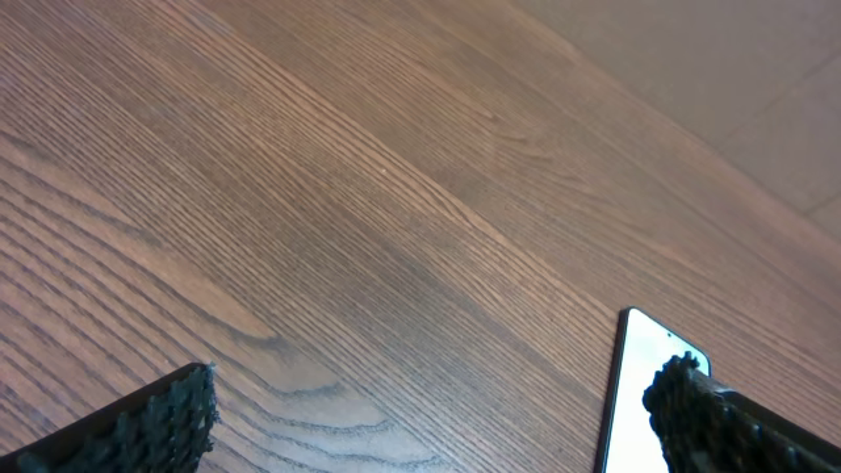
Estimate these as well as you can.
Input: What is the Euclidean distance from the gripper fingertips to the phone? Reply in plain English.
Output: Distance is 0.043 m.
